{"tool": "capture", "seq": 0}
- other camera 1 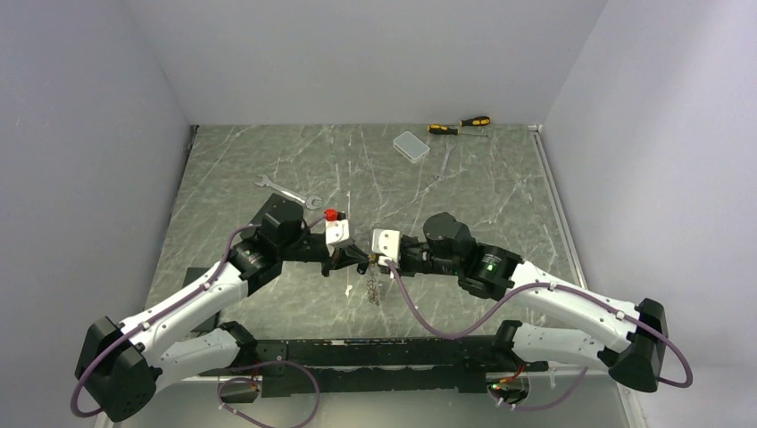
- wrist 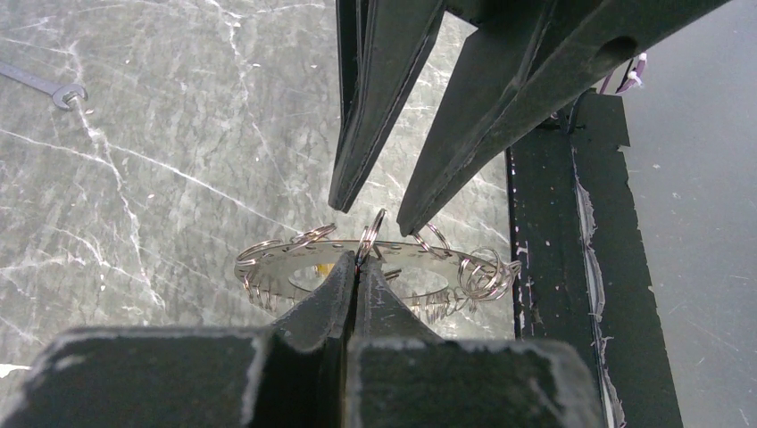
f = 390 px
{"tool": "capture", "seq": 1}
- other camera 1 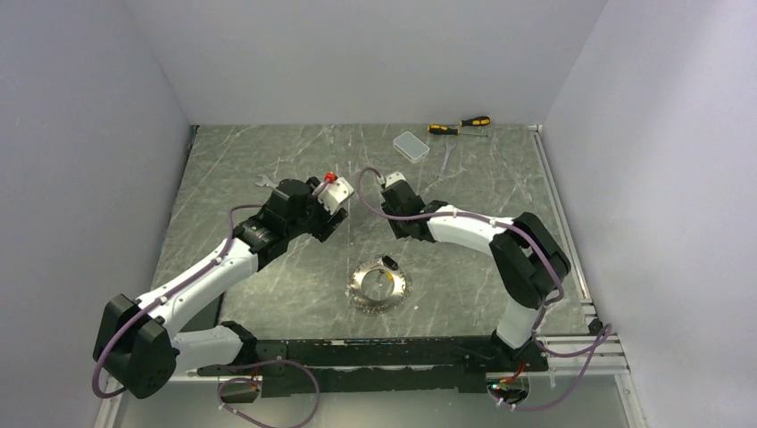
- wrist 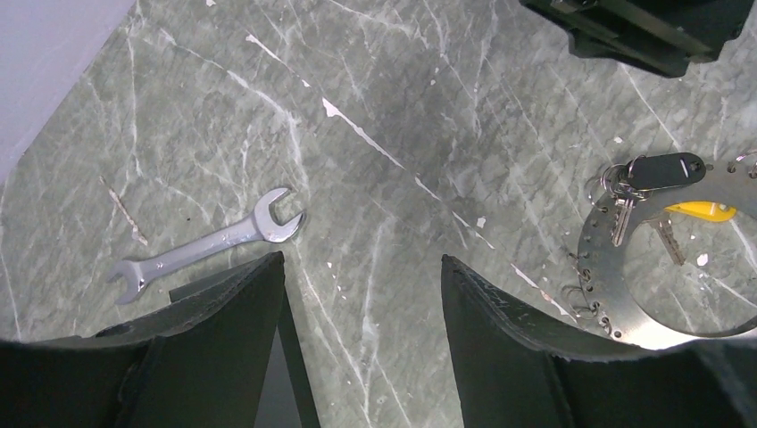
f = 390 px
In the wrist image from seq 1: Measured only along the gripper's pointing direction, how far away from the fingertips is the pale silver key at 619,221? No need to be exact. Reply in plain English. 0.09 m or so.
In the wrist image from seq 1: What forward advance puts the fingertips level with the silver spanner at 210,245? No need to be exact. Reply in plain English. The silver spanner at 210,245: 0.12 m.
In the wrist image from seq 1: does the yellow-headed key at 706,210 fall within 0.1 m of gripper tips no
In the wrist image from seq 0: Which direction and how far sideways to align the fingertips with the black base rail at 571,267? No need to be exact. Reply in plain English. Looks like 0.18 m to the right.
